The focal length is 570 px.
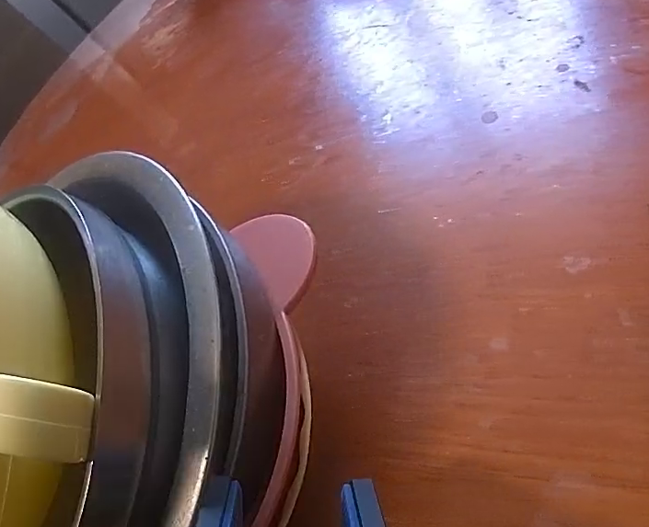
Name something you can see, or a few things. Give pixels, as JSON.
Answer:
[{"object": "pink eared plate", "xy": [281, 251]}]

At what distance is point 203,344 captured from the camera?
0.12m

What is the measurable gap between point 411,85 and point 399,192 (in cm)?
6.5

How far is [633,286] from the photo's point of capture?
0.14 meters

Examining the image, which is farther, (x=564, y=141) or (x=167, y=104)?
(x=167, y=104)

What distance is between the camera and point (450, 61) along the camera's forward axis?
241 mm

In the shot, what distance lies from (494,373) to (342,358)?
5.1 cm

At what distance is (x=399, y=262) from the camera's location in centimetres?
19.2

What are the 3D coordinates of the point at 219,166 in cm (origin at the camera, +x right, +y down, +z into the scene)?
(-5.3, -5.0, 28.6)

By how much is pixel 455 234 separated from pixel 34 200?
0.428 feet

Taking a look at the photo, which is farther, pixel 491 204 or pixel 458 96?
pixel 458 96

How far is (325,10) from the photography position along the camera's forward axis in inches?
13.09

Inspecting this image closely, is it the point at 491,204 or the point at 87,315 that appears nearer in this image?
the point at 87,315

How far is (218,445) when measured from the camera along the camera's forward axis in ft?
0.36

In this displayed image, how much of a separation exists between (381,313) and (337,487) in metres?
0.06

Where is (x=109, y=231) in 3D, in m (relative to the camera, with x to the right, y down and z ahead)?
(-0.050, -0.009, 0.127)

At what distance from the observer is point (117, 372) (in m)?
0.10

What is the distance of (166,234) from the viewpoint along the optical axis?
0.14 m
